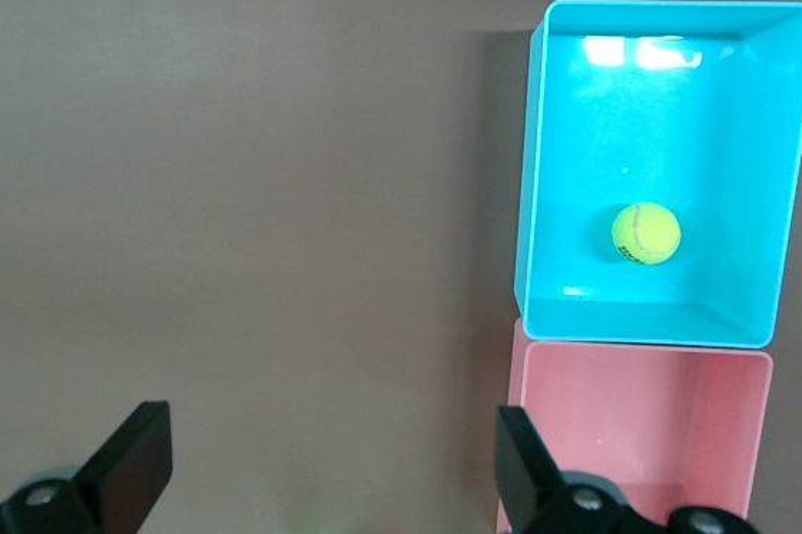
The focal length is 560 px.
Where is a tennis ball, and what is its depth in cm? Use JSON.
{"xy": [645, 235], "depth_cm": 57.5}
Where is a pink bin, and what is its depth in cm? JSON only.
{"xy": [627, 424], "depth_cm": 67.0}
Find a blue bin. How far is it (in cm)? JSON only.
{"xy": [529, 172], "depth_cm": 58.0}
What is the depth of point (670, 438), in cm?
67.0
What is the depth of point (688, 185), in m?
0.624
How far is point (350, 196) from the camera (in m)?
0.644
